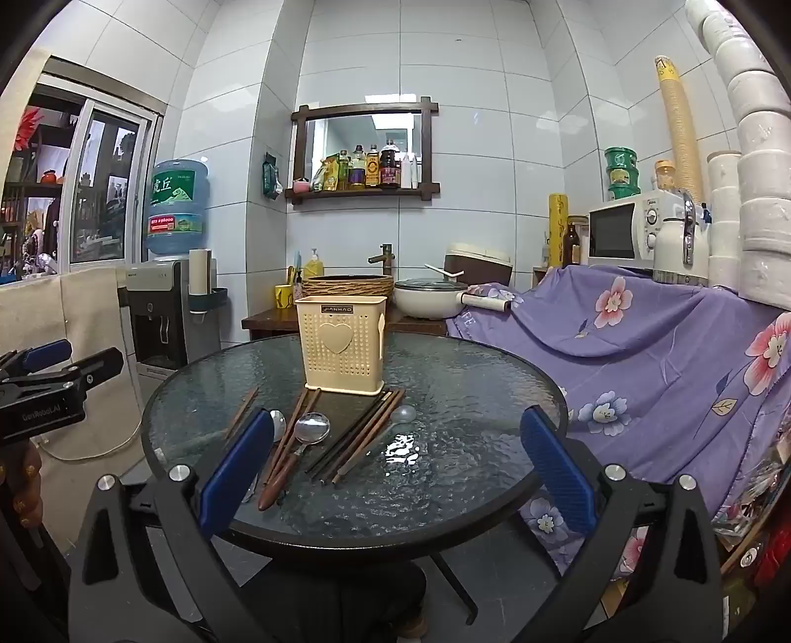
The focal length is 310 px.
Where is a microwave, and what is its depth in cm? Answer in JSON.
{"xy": [624, 226], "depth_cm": 78.2}
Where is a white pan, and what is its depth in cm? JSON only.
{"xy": [418, 298], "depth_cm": 107.5}
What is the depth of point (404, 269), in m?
1.51
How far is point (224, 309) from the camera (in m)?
1.18
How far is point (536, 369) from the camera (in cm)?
60.5
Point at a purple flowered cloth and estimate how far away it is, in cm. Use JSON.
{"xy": [643, 374], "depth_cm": 51.8}
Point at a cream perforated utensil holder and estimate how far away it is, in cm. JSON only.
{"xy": [341, 331], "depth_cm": 47.9}
